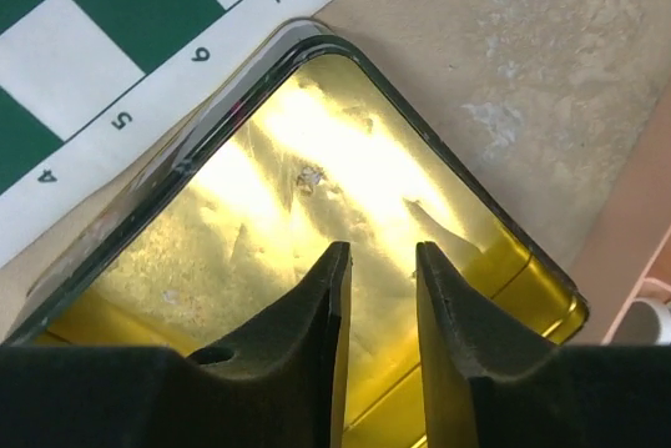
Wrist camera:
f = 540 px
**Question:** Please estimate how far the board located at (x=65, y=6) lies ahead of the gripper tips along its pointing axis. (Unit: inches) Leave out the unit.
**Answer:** 3.1

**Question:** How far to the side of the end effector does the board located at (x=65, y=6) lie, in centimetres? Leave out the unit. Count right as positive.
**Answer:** -10.5

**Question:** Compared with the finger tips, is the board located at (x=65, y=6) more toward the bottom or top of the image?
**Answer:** top

